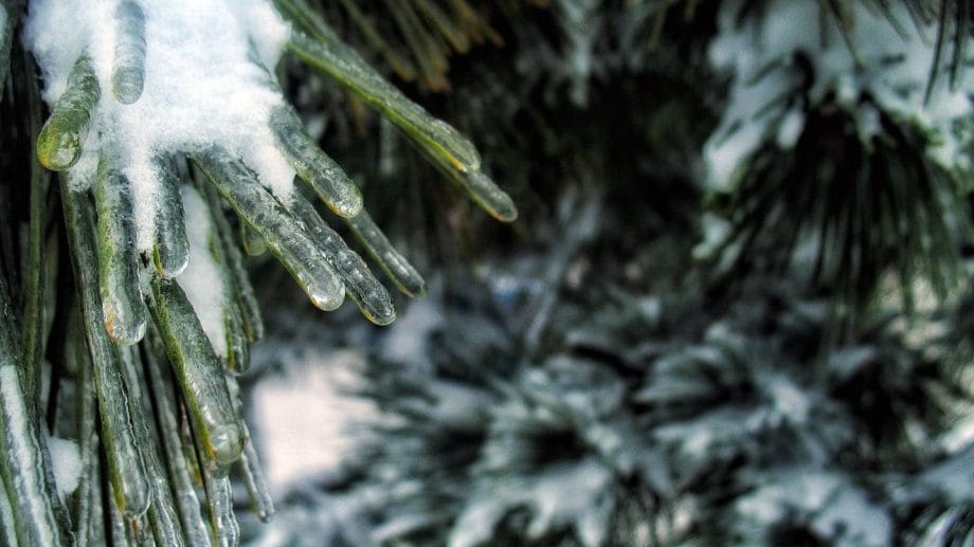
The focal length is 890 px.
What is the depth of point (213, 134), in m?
0.171
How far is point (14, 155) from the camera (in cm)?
20.3
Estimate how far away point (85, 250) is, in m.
0.164
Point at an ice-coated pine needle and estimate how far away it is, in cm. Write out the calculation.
Position in the image: (106, 362)
Edge pixels: (64, 180), (134, 515)
Size in the image = sqrt((134 - 64)**2 + (515 - 180)**2) = 342 px
Physical size ~ 6.0 cm
Distance from the camera = focal length * physical size / size in the image = 890 * 6.0 / 342 = 15.6 cm
